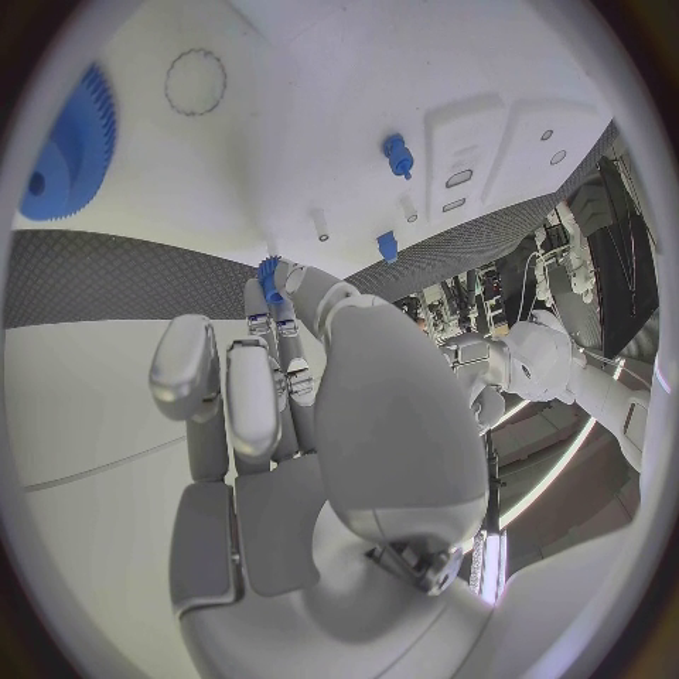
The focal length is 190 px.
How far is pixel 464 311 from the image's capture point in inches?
24.48

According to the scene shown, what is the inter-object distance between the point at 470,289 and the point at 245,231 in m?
0.757

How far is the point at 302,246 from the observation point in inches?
6.86

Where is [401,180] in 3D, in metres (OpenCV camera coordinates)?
(0.051, -0.096, 0.120)

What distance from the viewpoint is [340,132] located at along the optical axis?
3.03 inches

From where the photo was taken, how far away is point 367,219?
6.37 inches

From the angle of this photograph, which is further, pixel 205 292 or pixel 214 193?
pixel 205 292

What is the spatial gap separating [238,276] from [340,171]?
0.473 ft

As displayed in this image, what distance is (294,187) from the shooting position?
0.105m

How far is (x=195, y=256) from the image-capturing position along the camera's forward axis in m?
0.134

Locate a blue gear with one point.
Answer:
[64, 149]

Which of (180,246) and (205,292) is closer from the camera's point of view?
(180,246)

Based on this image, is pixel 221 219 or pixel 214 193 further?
pixel 221 219

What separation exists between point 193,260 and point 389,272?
303mm

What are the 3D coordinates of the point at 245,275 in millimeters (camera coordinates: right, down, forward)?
(-98, -58, 195)

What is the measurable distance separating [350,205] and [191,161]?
113 millimetres

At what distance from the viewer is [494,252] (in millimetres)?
368

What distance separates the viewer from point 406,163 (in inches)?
3.43
